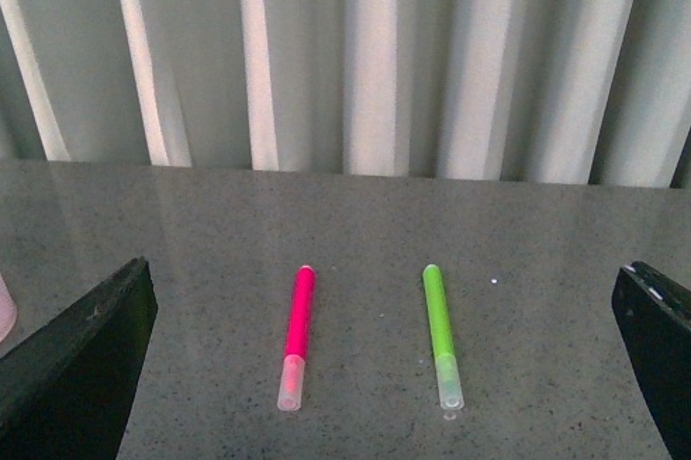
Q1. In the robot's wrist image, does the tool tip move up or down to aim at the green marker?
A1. Down.

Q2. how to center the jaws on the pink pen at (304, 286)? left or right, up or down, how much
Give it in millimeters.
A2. Left 29 mm, down 264 mm.

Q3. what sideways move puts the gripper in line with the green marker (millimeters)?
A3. Right 77 mm.

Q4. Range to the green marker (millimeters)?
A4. 438 mm.

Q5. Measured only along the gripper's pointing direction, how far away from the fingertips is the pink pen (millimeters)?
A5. 275 mm.

